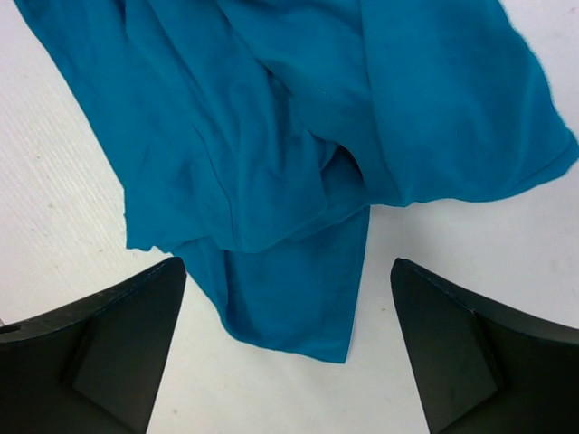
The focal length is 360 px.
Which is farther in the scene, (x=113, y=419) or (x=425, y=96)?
(x=425, y=96)

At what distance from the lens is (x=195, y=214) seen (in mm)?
220

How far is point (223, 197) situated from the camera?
20.2 cm

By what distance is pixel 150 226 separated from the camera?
0.739ft

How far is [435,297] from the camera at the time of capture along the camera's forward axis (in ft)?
0.335

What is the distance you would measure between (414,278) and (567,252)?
16.9 cm

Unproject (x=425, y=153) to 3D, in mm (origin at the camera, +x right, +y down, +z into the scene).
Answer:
(61, -27, 154)

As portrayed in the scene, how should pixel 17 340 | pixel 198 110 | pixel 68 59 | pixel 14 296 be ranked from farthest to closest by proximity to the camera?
1. pixel 14 296
2. pixel 68 59
3. pixel 198 110
4. pixel 17 340

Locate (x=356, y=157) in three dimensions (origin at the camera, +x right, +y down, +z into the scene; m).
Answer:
(0.035, -0.029, 0.178)

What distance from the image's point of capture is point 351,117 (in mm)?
158

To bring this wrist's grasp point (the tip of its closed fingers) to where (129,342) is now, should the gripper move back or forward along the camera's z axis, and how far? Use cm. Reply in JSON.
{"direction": "back", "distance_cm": 5.0}

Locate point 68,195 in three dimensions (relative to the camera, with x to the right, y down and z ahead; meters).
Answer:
(-0.158, -0.014, 0.256)

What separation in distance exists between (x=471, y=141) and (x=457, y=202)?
0.083m

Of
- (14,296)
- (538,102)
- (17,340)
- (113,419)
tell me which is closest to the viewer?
(17,340)

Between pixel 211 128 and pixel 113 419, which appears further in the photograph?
pixel 211 128

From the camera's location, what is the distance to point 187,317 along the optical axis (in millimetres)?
271

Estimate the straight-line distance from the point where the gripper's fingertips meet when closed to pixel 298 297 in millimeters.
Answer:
108

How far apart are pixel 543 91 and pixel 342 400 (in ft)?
0.794

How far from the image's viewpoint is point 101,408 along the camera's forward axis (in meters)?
0.085

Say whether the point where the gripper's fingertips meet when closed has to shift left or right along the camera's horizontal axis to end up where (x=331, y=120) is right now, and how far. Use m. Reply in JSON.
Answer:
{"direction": "right", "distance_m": 0.020}

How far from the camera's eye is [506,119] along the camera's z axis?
140 millimetres

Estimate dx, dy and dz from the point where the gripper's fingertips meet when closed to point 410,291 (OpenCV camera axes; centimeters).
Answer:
(4.4, 0.6, -2.4)

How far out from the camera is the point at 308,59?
0.493 ft

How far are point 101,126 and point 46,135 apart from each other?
0.049 m

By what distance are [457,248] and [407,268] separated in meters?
0.122

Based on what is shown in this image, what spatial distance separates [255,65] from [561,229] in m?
0.209
